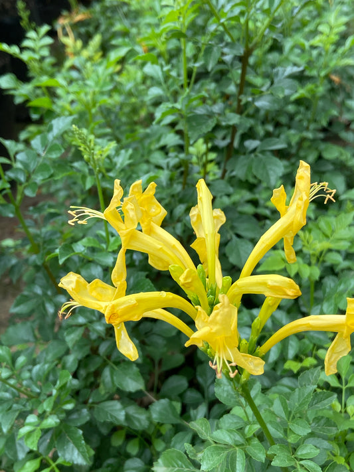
I'd like the distance from the camera to the green leaf @ (73, 446).
About 22.8 cm
Camera-to-yellow tubular flower @ (285, 222) range?
About 19.0 cm
Guess how far the spot at pixel (291, 137) is from the lens.
About 35.1 cm
How far away does the flower cluster sit from the point where this was shot?
About 19.1 cm
Please tell me whether the curved flower tube @ (125, 305) or the green stem @ (186, 127) is farther from the camera.
The green stem
At what distance from the camera does the spot at pixel (228, 397) appear?
About 20.6 cm
Taking depth into account, what's the distance between the yellow tubular flower @ (285, 222) and the curved flower tube @ (125, 305)?
About 6.2 cm
Please report the distance between the lens and the spot at pixel (12, 399).
About 23.2 cm
